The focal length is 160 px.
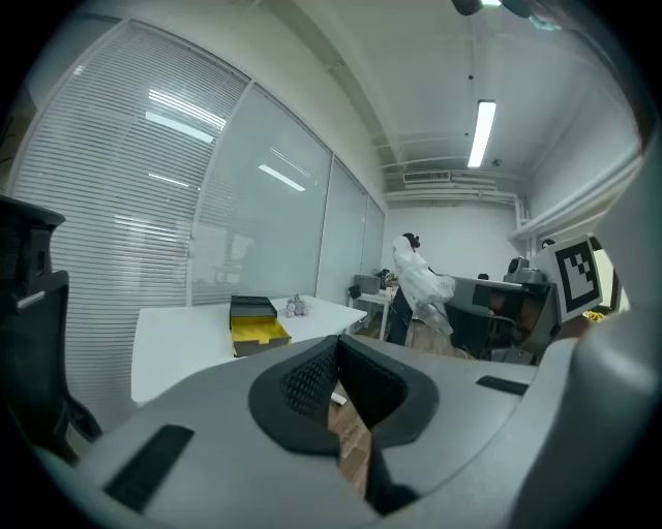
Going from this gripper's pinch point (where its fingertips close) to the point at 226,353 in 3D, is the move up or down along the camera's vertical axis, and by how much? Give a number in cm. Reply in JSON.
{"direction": "down", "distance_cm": 22.6}

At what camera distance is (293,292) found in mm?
1275

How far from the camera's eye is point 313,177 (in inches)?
52.22

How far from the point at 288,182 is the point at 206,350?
1164 mm

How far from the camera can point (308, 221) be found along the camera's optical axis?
1344mm

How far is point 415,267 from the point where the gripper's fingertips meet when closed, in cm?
9.1

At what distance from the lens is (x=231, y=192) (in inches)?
30.44

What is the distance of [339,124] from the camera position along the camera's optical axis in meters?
1.53

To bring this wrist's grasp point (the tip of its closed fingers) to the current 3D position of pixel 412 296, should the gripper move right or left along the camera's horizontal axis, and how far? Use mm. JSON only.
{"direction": "right", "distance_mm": 65}

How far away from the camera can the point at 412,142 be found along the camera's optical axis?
6.496ft

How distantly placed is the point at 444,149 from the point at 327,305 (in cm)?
324.2

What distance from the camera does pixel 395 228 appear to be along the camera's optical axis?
3.20 metres

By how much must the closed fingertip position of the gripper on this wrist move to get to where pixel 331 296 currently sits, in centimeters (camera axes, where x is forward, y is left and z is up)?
(164.9, 1.9, -32.4)

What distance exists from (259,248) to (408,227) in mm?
3045

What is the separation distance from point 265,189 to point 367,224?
1.82 meters

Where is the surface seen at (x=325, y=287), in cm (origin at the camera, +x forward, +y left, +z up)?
(164.5, 7.6, -26.3)

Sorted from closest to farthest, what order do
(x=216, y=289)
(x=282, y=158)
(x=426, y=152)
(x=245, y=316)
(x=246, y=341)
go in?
(x=246, y=341), (x=245, y=316), (x=216, y=289), (x=282, y=158), (x=426, y=152)

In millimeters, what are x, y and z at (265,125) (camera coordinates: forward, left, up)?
(844, 476, 980)

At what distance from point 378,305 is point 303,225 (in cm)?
234.3

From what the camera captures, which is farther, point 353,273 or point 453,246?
point 453,246

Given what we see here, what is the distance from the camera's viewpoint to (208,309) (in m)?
0.67

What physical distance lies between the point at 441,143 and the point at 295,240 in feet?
9.72

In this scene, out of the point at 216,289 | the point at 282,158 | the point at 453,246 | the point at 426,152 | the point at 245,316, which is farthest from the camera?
the point at 453,246

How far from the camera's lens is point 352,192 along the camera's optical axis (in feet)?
6.42

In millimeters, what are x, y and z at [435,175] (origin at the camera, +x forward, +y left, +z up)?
(2320, -1885, 1610)

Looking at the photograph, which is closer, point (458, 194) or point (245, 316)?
point (245, 316)
